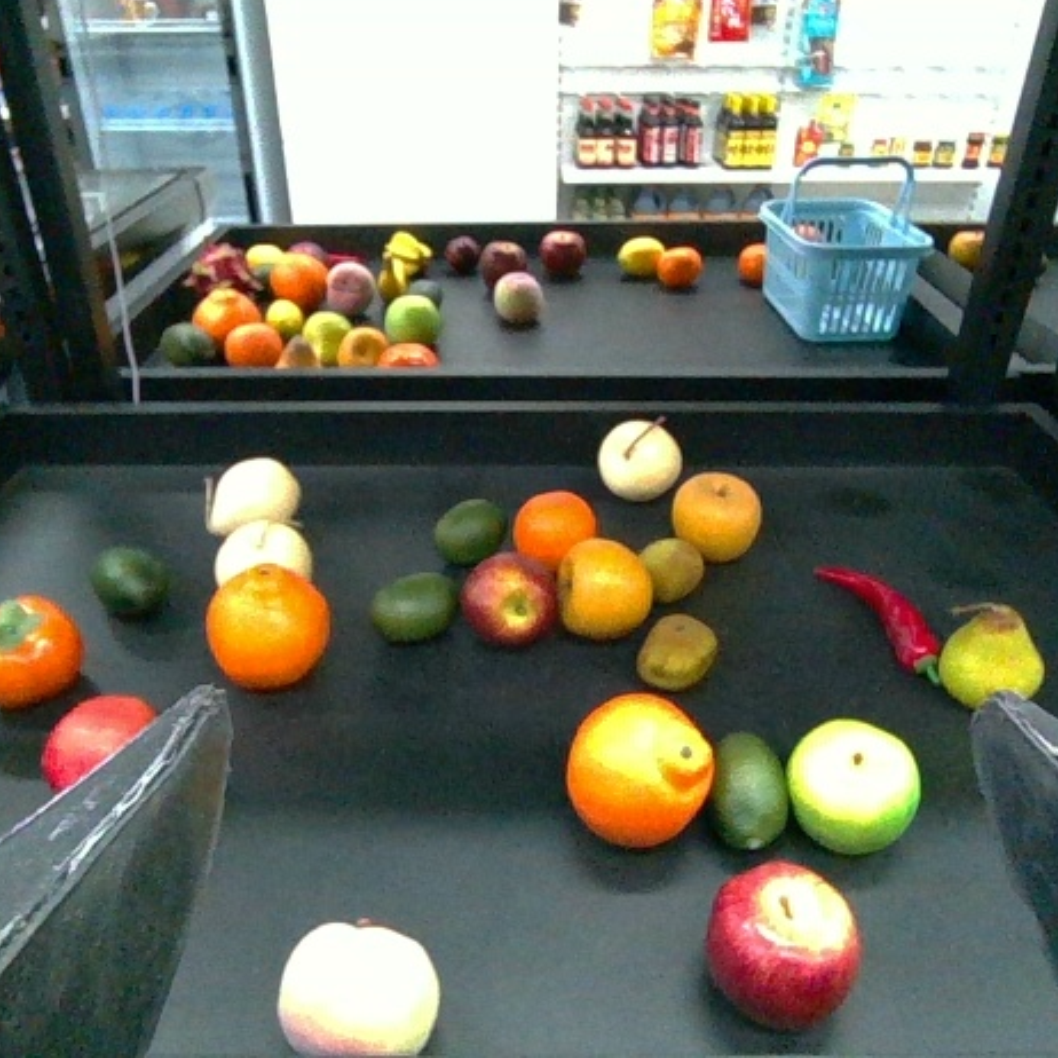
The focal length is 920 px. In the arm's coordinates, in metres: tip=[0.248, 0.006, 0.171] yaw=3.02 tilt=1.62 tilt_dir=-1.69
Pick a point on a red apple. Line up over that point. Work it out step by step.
Red apple: at (782, 949)
Going straight down, the gripper lands: below the picture
Gap right in the picture ≈ 0.116 m
Gap up in the picture ≈ 0.237 m
Picture right, in the arm's axes = (cos(yaw), sin(yaw)) = (cos(3.02), sin(3.02)) = (-0.993, 0.121)
Picture up, in the arm's axes = (-sin(yaw), cos(yaw)) = (-0.121, -0.993)
Move = gap right × picture right + gap up × picture up = 0.116 × (-0.993, 0.121) + 0.237 × (-0.121, -0.993) = (-0.144, -0.221) m
Target = tip + move = (0.248, 0.006) + (-0.144, -0.221) = (0.104, -0.215) m
Length of the move = √((-0.144)² + (-0.221)²) = 0.264 m
Lined up to begin with (within 0.02 m)? 0.264 ≥ 0.02, so no
